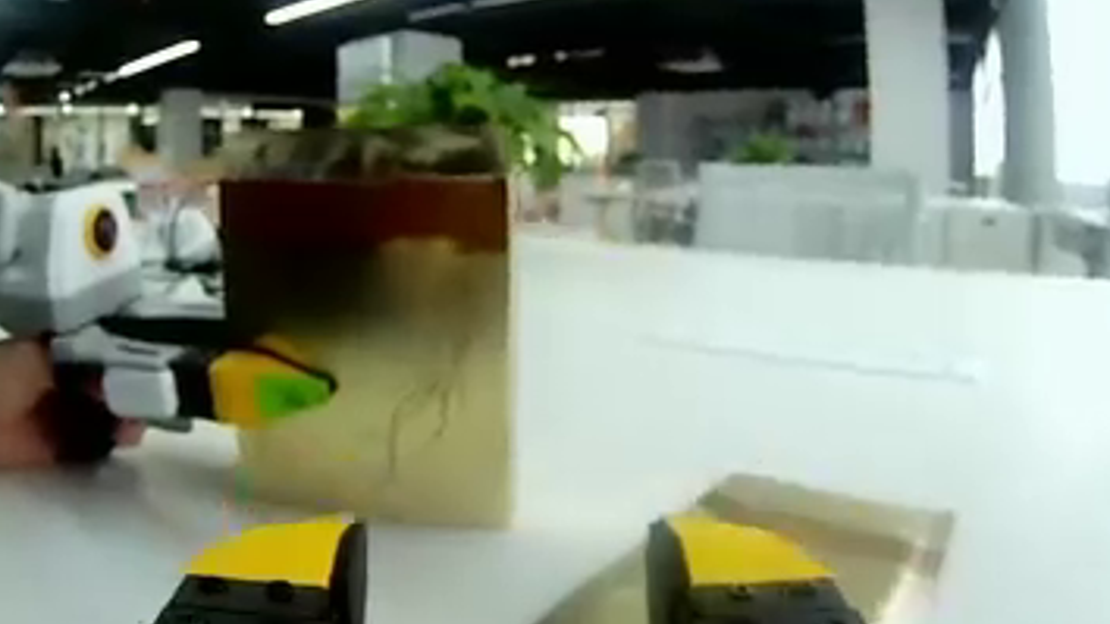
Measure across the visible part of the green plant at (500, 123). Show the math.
Actual size ≈ 32.2 cm
Opposite edges: (381, 87), (573, 146)
Apparent size = √((573 - 381)² + (146 - 87)²) = 201 px
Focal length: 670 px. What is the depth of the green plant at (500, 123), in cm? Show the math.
Depth = focal length × actual size / apparent size = 670 × 32.2 / 201 = 107.3 cm
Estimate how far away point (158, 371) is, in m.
0.242
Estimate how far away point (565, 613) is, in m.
0.203
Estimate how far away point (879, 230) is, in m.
1.079
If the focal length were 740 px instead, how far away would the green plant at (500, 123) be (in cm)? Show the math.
Depth = focal length × actual size / apparent size = 740 × 32.2 / 201 = 118.5 cm
